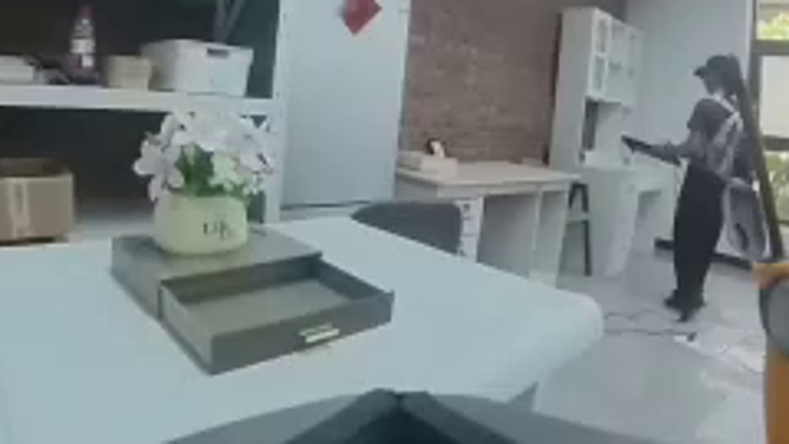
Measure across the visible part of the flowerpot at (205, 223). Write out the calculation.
Physical size ≈ 12.4 cm
Opposite edges: (152, 223), (248, 223)
Size in the image = 248 − 152 = 96 px
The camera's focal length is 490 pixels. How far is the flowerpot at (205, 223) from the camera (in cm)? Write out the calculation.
Depth = focal length × physical size ÷ size in the image = 490 × 12.4 ÷ 96 = 63.3 cm
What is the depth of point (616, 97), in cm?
375.6
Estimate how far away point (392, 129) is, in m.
1.90
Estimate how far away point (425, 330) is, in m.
0.57
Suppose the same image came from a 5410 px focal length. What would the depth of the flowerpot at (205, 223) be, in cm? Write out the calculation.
Depth = focal length × physical size ÷ size in the image = 5410 × 12.4 ÷ 96 = 698.8 cm
